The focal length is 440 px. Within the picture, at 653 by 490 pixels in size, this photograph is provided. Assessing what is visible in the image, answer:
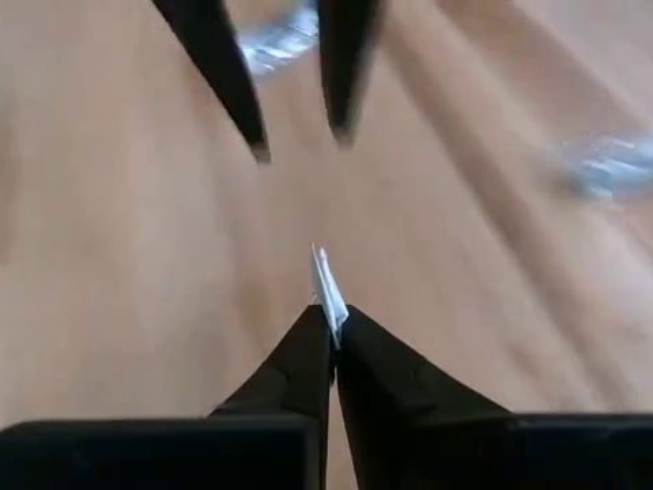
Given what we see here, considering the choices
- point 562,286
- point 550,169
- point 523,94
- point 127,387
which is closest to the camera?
point 127,387

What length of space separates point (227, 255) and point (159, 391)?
0.053 meters

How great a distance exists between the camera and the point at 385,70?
22.2cm

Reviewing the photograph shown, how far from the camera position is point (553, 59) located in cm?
22.7

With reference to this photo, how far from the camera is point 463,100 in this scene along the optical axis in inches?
8.27

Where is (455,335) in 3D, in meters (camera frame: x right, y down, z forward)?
(0.042, 0.030, 0.148)

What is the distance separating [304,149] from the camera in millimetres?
192

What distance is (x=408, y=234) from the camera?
0.169m

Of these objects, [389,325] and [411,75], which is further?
[411,75]

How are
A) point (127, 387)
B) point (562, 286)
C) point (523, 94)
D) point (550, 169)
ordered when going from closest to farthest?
point (127, 387) → point (562, 286) → point (550, 169) → point (523, 94)

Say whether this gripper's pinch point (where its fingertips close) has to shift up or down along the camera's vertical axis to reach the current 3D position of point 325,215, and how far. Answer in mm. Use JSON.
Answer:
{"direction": "up", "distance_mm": 30}

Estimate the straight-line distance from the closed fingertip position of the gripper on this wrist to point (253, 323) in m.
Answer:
0.048

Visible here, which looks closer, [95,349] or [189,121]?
[95,349]

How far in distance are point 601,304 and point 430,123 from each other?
0.326ft

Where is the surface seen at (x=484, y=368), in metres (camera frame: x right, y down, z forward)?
(0.049, 0.039, 0.143)

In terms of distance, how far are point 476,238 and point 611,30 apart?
0.522 ft

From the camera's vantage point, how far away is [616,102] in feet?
0.688

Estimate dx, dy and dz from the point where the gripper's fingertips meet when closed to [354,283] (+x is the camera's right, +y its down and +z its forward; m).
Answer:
(0.008, -0.005, 0.048)

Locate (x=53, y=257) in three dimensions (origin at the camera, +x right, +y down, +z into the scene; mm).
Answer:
(-105, 5, 161)

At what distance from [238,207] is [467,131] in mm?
106

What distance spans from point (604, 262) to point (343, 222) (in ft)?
0.308

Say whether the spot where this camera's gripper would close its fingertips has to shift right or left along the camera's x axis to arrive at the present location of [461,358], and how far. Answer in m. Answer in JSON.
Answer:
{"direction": "right", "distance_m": 0.041}

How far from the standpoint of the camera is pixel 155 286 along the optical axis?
0.156 metres

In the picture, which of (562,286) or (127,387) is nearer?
(127,387)

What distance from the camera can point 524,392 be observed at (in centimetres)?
13.9

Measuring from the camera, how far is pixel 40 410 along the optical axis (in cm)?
13.1

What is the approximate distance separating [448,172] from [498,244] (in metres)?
0.038
